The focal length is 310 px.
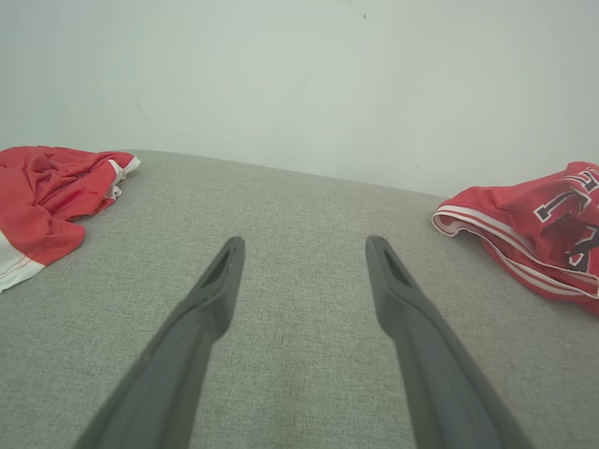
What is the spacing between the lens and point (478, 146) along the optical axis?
633 millimetres

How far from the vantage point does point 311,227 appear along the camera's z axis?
0.33 meters

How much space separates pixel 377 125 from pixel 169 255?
1.655 ft

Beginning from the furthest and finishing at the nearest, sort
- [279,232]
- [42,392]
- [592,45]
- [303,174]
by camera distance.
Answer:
1. [592,45]
2. [303,174]
3. [279,232]
4. [42,392]

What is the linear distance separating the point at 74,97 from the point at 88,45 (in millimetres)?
108

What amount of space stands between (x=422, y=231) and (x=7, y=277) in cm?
39.4

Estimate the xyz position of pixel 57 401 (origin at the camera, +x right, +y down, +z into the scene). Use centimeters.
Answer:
(-13.9, 10.2, 16.1)

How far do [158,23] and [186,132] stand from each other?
0.19 metres

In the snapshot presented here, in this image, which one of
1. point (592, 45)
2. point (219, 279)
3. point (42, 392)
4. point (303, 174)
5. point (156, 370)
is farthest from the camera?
point (592, 45)

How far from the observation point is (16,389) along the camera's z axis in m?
0.16

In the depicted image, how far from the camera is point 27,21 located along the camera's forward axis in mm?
539

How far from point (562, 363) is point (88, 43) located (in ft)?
2.71

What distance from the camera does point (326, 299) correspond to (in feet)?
0.80

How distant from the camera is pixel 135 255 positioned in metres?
0.26

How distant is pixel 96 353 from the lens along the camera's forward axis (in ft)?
0.61

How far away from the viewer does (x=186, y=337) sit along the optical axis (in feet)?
0.22

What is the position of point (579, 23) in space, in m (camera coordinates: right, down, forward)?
(0.513, -0.370, 0.525)

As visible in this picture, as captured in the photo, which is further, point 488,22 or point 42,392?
point 488,22

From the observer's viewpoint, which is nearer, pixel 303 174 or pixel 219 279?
pixel 219 279

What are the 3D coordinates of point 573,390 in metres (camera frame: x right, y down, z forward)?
(0.207, 0.125, 0.209)

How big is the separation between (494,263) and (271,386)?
27.5 cm

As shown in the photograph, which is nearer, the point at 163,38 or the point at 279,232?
the point at 279,232

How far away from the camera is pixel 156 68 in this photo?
22.67 inches
